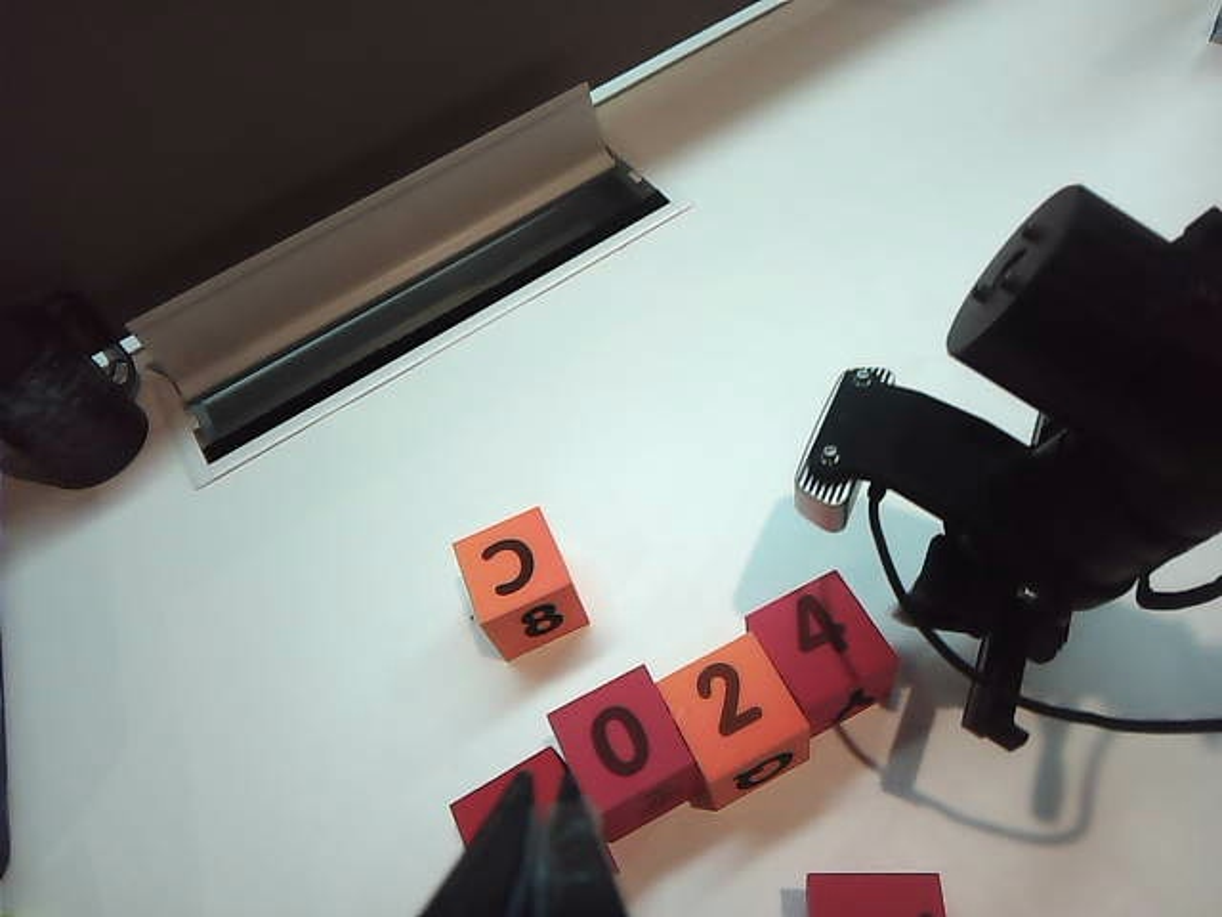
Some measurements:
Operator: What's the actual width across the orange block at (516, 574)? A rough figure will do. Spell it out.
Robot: five centimetres
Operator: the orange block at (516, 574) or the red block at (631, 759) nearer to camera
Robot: the red block
